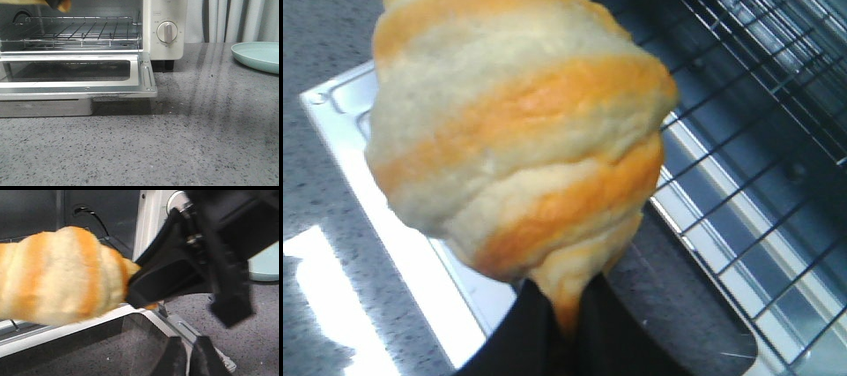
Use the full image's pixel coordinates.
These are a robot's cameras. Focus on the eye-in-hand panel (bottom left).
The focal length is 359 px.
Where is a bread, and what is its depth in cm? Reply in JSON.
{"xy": [44, 274], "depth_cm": 23.3}
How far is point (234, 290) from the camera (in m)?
0.215
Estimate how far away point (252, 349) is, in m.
0.443
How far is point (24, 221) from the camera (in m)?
0.510
